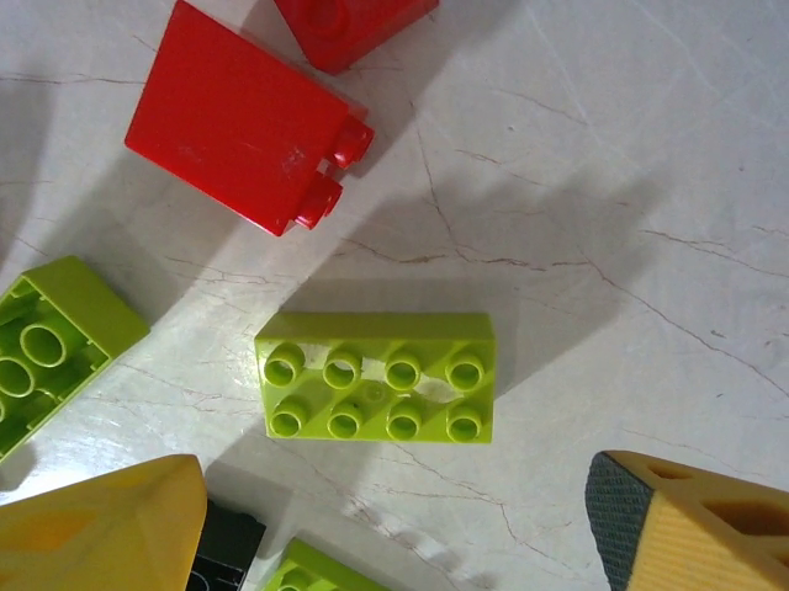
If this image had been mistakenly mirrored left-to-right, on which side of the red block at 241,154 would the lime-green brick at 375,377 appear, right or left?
left
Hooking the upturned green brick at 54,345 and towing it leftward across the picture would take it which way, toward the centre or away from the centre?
away from the centre
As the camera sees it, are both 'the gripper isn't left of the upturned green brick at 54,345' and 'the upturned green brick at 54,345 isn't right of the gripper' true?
yes
